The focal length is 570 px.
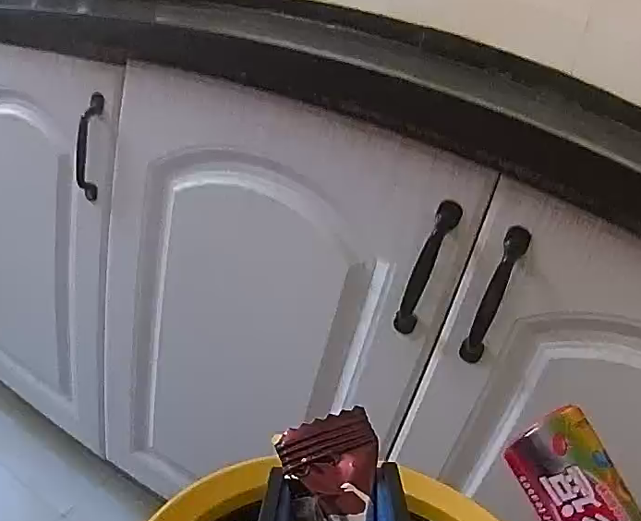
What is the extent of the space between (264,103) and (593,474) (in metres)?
0.42

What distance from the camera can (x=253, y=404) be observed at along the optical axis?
617 mm

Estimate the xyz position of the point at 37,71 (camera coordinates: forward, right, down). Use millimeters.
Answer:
(620, -346, -247)

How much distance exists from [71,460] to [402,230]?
74.9 centimetres

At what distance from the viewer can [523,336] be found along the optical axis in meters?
0.45

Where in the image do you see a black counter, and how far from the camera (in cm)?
[418,80], 41.2 cm

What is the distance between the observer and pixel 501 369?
469mm

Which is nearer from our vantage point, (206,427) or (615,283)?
(615,283)

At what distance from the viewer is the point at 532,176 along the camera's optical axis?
40.1 cm

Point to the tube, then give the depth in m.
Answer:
(581,482), 0.170 m

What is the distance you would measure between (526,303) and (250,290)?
0.882 ft

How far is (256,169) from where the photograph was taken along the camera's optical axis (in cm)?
52.3

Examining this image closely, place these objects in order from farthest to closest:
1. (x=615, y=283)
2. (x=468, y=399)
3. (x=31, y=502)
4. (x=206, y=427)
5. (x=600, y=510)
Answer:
(x=31, y=502), (x=206, y=427), (x=468, y=399), (x=615, y=283), (x=600, y=510)

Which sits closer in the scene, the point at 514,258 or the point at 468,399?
the point at 514,258

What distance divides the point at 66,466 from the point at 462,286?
0.77 meters

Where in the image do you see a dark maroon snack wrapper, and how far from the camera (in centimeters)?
[328, 450], 11.5 centimeters

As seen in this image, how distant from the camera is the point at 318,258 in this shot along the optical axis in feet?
1.71

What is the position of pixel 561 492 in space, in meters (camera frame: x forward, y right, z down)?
(0.173, 0.084, 0.078)

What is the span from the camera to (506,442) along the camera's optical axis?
484 millimetres

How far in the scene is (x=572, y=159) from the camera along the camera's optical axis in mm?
372
